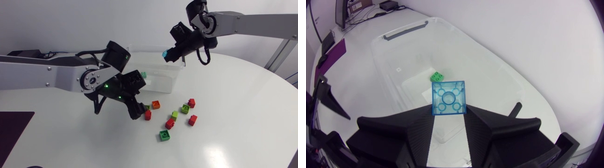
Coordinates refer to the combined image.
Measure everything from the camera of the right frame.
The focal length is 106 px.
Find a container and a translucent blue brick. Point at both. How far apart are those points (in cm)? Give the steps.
Container: pixel (406, 30), depth: about 21.9 cm
Translucent blue brick: pixel (448, 97), depth: about 10.0 cm
Difference across the image: about 16.9 cm
Depth difference = 21.9 - 10.0 = 11.9 cm
Distance = sqrt(difference across the image^2 + depth difference^2) = sqrt(16.9^2 + 11.9^2) = 20.7 cm
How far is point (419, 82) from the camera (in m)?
0.33
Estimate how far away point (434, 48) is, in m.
0.30
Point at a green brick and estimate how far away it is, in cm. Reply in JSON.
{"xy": [438, 76], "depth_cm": 32.8}
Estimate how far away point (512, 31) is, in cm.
36.0
